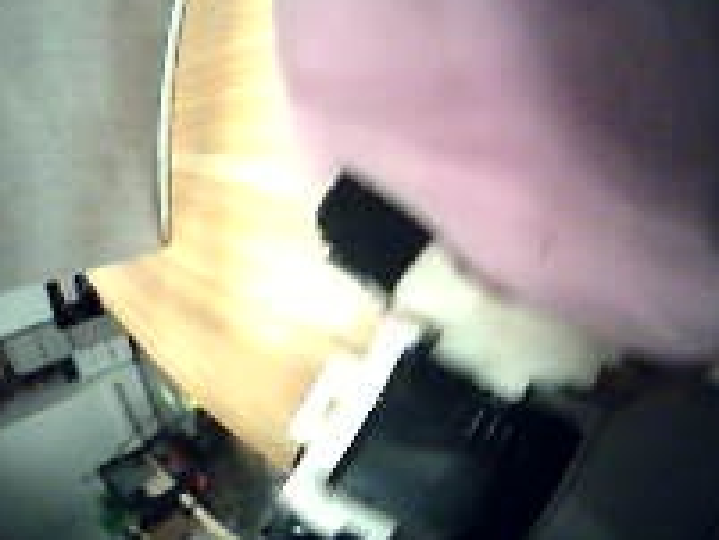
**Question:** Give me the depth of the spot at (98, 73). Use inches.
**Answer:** Maybe 2.8 in.

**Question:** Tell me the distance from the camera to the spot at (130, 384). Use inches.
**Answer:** 93.0 in, roughly.

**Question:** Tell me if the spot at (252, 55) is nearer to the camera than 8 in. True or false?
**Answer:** True

